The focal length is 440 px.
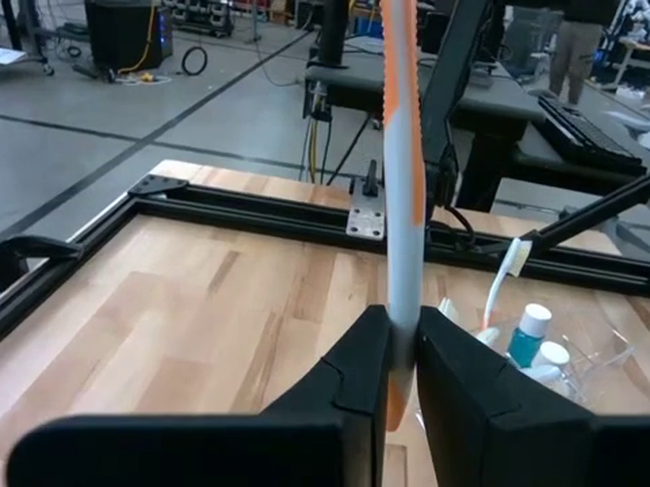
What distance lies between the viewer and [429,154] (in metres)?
0.492

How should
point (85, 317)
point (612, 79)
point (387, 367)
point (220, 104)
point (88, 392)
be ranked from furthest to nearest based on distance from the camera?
point (612, 79) → point (220, 104) → point (85, 317) → point (88, 392) → point (387, 367)

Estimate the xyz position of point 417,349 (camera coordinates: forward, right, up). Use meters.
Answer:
(0.094, 0.020, -0.023)

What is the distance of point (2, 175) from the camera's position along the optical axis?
2.352 m

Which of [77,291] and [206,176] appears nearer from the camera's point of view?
[77,291]

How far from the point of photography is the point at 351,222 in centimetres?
59.9

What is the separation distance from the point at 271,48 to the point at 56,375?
18.295 ft

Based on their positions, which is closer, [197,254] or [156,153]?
[197,254]

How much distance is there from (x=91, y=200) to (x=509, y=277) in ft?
7.164

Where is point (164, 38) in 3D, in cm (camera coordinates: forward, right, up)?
(418.9, -147.8, 190.2)

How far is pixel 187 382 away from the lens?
1.253 ft

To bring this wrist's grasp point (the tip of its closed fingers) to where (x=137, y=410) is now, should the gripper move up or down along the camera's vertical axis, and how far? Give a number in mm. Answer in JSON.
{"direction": "down", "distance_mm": 112}

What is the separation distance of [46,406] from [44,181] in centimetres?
238.3

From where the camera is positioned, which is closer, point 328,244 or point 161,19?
point 328,244

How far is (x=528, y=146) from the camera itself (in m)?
0.843

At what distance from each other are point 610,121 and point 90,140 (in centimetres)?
284.3

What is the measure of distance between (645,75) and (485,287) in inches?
195.95

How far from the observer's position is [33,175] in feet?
7.847

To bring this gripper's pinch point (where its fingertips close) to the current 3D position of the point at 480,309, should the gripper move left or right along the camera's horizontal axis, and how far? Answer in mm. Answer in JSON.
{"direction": "right", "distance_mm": 164}

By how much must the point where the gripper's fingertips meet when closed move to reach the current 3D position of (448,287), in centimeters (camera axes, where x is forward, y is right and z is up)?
(42.4, 13.5, -3.4)

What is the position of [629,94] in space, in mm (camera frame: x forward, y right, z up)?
(4065, 2992, 1475)

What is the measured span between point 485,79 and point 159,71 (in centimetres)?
403.4

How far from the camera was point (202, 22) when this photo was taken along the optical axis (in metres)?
5.391

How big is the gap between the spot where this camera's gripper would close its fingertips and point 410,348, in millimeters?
13

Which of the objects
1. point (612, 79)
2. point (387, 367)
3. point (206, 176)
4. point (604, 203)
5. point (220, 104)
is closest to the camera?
point (387, 367)

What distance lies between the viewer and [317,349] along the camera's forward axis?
1.404 feet

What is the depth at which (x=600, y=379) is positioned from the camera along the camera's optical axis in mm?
426
